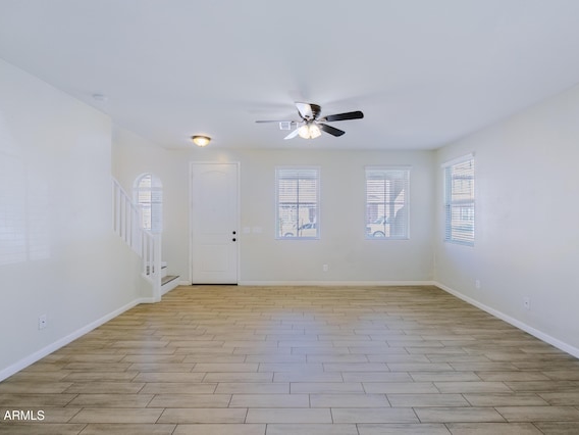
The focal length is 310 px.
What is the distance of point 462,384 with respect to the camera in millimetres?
2420

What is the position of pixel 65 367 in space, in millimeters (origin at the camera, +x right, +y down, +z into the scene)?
(-2000, 1337, 2801)

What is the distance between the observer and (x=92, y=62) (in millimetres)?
2661

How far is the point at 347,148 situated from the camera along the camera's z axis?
227 inches

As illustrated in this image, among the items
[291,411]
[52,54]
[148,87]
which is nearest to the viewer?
[291,411]

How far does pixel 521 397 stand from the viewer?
87.9 inches

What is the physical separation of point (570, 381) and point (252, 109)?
402 centimetres

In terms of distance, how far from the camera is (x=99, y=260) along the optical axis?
3.85 m

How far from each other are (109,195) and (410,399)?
4.05 meters

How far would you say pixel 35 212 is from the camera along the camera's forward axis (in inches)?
116

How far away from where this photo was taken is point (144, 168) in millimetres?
6096

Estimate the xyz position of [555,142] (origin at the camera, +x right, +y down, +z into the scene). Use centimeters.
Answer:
(285, -80, 318)

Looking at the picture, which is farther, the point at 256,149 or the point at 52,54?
the point at 256,149

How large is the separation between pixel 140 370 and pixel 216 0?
2.93 metres

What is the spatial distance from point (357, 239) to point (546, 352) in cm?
338

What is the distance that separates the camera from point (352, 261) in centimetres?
599

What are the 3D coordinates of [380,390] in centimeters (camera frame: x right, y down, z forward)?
(71, 134, 235)

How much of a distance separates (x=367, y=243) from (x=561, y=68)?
3.92 meters

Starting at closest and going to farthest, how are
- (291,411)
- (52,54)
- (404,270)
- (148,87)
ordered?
(291,411), (52,54), (148,87), (404,270)

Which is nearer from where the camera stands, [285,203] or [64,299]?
[64,299]

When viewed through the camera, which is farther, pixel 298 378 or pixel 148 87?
pixel 148 87

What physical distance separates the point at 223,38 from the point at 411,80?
1.75 m

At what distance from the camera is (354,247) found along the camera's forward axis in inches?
236
